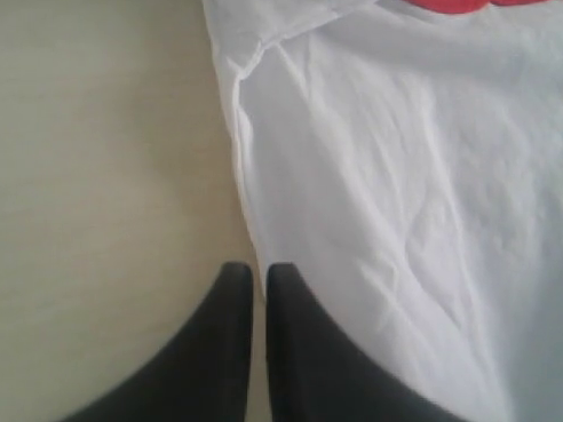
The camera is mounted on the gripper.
Query: depth of the surface at (449, 185)
Measure in inches. No need to be exact. Digits only.
Result: 9
Query: Estimate the camera's range to the surface at (380, 381). Measure in inches. No need to be exact. Digits only.
Result: 3
Query: Depth of the surface at (317, 144) minus depth of the surface at (32, 374), in inches? No need to be exact. Digits only.
Result: 1
Query: What depth does the camera see the surface at (125, 245) at, in inches? No need to be exact. Digits only.
Result: 7
Query: Need depth of the surface at (268, 256) from the camera. Measure in inches. No need to be exact. Digits only.
Result: 8
Query: How far from the camera would you say the surface at (147, 216) is, in inches? No need to be exact. Digits only.
Result: 7
